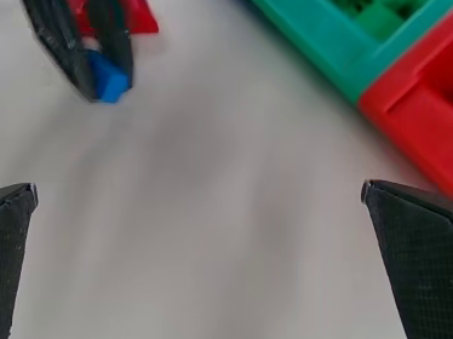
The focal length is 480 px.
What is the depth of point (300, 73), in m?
0.285
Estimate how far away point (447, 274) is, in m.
0.073
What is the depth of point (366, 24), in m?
0.275
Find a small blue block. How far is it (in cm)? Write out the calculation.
Pixel: (112, 81)
Edge pixels: (105, 58), (116, 102)
Size in the image = √((116 - 105)² + (102 - 58)²) = 45 px
Real size ≈ 2.3 cm
Distance from the camera = focal length · real size / size in the image = 480 · 2.3 / 45 = 24.5 cm
